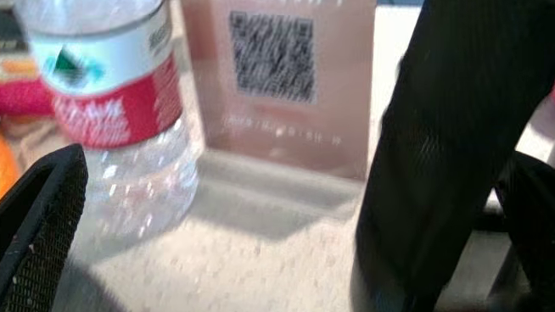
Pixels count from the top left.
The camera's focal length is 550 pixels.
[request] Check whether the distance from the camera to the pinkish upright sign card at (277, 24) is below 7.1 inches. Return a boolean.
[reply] False
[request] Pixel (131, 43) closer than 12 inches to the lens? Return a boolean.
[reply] True
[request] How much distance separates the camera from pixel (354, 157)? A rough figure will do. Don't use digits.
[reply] Twelve inches
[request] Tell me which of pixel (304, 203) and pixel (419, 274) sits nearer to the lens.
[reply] Pixel (419, 274)
